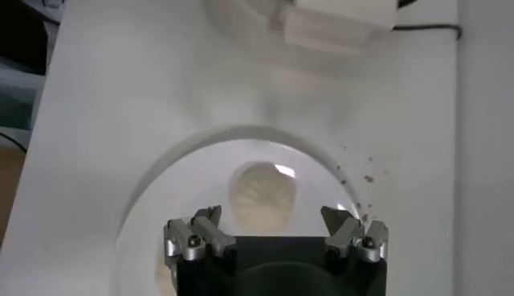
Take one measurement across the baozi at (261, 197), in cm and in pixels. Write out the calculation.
True size: about 8.7 cm
Edges: (229, 197), (295, 197)
Size in the image = 295 - 229 = 66 px
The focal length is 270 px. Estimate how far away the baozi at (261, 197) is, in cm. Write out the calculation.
Distance from the camera = focal length * true size / size in the image = 270 * 8.7 / 66 = 35.6 cm
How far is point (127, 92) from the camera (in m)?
0.340
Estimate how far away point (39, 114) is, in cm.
31.6
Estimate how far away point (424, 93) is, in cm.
42.5
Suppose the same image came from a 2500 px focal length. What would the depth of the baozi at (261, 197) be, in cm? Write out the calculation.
Distance from the camera = focal length * true size / size in the image = 2500 * 8.7 / 66 = 329.5 cm
